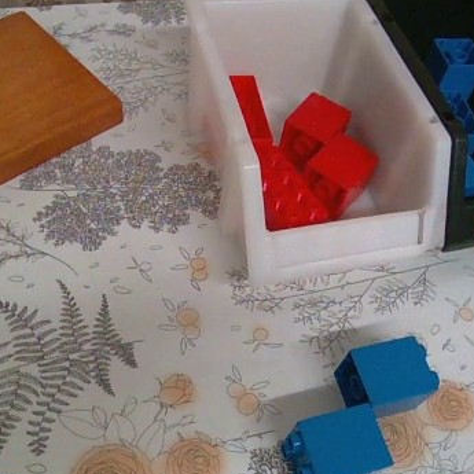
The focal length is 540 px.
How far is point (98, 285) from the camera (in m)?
0.310
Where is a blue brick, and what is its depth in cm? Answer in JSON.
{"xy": [456, 65], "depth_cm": 39.1}
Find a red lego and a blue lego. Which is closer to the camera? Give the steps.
Red lego: at (319, 120), depth ≈ 35.1 cm
Blue lego: at (334, 447), depth ≈ 25.0 cm
Depths: 25.0 < 35.1
Closer: blue lego
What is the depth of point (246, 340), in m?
0.306
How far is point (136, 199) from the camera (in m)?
0.344
